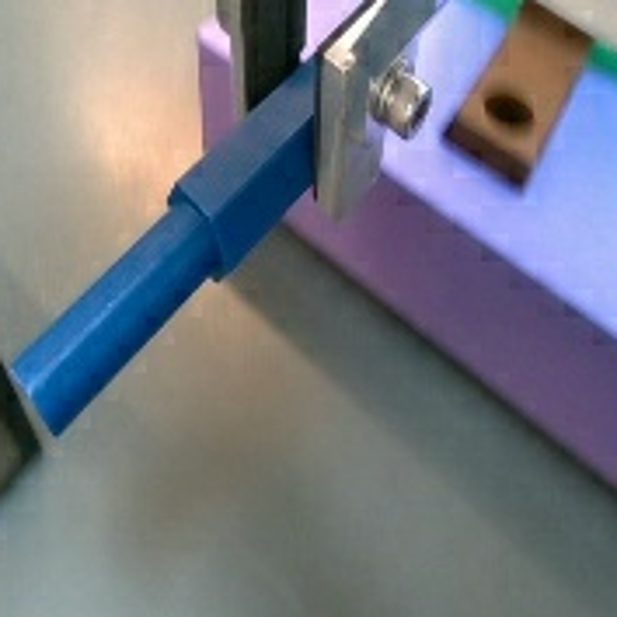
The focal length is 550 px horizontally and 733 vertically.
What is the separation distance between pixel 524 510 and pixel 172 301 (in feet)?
0.47

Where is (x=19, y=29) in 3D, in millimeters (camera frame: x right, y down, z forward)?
(-164, -118, 290)

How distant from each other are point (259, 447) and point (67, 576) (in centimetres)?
7.0

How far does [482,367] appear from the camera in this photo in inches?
8.40

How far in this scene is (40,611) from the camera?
168mm

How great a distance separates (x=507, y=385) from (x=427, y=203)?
0.206ft

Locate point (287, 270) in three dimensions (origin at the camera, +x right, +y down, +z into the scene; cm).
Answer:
(-0.9, -1.3, 23.6)

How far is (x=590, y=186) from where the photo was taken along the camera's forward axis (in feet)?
0.65

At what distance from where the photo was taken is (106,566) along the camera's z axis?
17.6 centimetres

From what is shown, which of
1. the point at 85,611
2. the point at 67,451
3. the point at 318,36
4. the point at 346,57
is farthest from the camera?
the point at 318,36

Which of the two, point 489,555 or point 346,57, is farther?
point 489,555

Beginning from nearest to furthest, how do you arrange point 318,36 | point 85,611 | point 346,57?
point 346,57, point 85,611, point 318,36

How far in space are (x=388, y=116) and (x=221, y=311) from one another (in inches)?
4.64

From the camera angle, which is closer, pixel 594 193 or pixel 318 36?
pixel 594 193

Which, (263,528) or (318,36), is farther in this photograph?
(318,36)

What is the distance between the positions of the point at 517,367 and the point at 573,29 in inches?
4.24

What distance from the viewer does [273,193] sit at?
0.13 metres

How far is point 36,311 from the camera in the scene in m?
0.21

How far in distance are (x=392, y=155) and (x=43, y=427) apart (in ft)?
0.48

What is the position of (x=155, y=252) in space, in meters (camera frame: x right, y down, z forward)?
(-0.035, -0.010, 0.121)

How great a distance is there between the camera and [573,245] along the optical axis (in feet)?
0.60

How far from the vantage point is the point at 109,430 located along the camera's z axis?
0.643 feet

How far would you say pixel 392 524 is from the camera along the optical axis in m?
0.19
